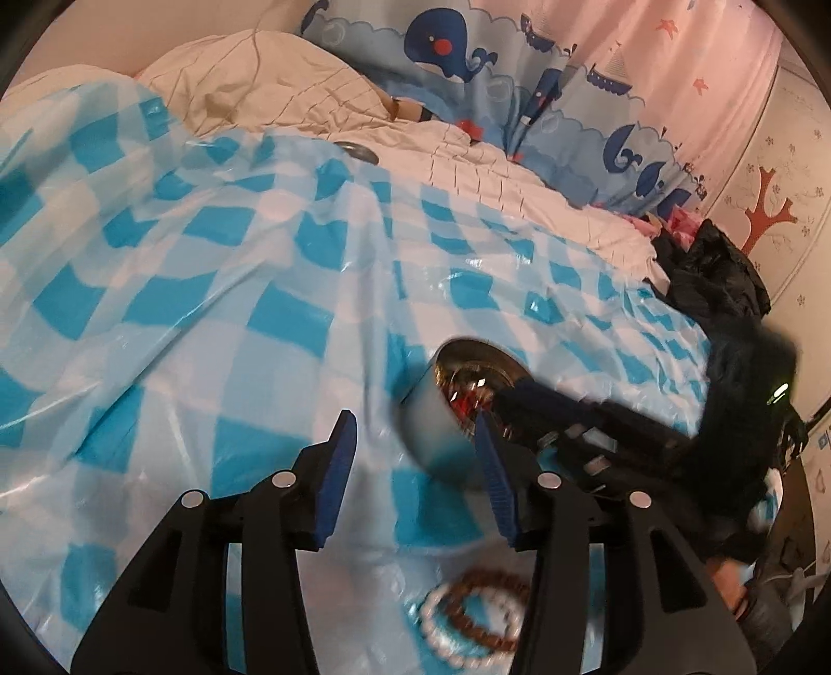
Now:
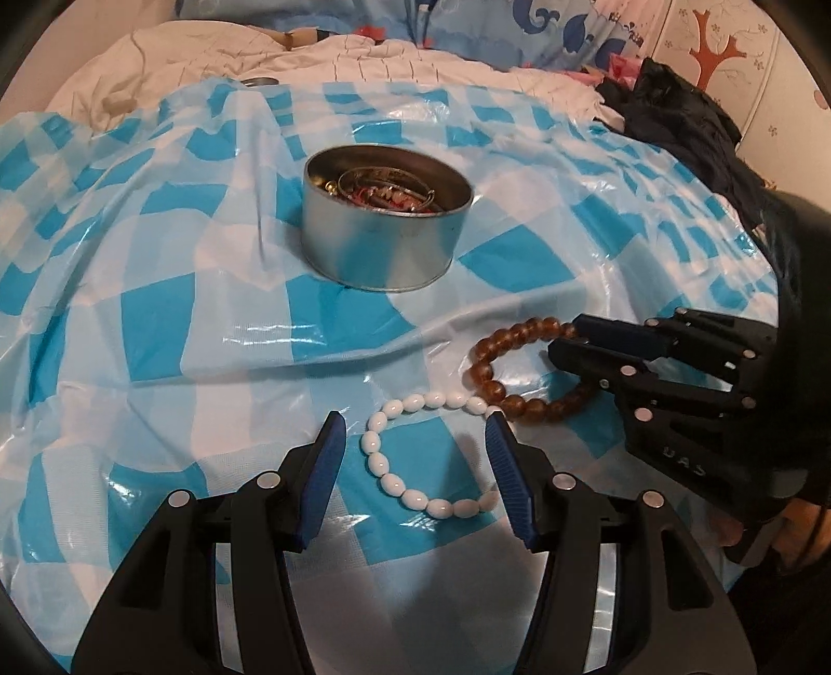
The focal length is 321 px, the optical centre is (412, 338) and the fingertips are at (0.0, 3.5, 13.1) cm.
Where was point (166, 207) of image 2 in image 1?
[277, 331]
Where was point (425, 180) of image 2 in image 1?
[510, 383]
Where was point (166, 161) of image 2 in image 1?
[278, 263]
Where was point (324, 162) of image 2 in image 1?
[444, 357]
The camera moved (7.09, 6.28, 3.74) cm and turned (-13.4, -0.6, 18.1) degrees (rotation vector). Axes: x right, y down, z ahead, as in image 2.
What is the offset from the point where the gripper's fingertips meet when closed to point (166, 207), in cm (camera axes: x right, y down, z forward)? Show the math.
Match in image 1: (277, 331)
Lens distortion: too large to triangulate
Estimated depth ≈ 14.8 cm
Right of the camera ≈ -15.8 cm
Down from the camera ≈ -8.4 cm
Offset = (right, down, depth) − fingertips = (-15.8, -8.4, 14.8) − (0.0, 3.5, 13.1) = (-15.8, -11.9, 1.7) cm
Between the fingers? no
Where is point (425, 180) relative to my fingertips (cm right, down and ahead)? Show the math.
Match in image 1: (510, 383)
Lens distortion: too large to triangulate
Estimated depth ≈ 19.9 cm
Right of the camera ≈ 0.8 cm
Down from the camera ≈ -10.7 cm
Offset = (right, down, depth) − fingertips = (0.8, -10.7, 19.9) − (0.0, 3.5, 13.1) = (0.8, -14.2, 6.8) cm
Between the fingers? no
